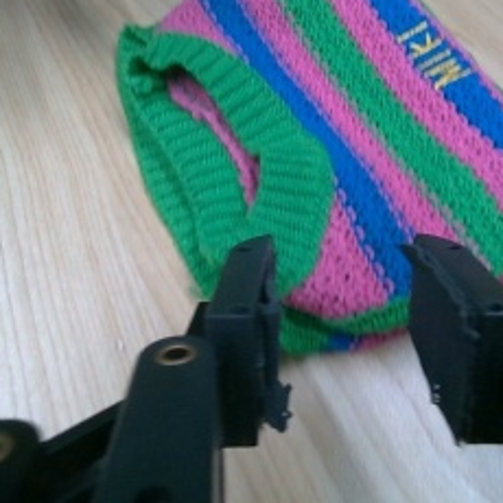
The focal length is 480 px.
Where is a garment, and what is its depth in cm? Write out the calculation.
Position in the image: (331, 136)
Edge pixels: (172, 232), (478, 68)
Size in the image = √((478 − 172)² + (232 − 68)²) = 347 px
True size ≈ 12.0 cm
Depth = focal length × true size / size in the image = 480 × 12.0 / 347 = 16.6 cm
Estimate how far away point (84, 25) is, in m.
0.207
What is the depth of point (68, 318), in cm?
14.3
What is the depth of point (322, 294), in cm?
13.0
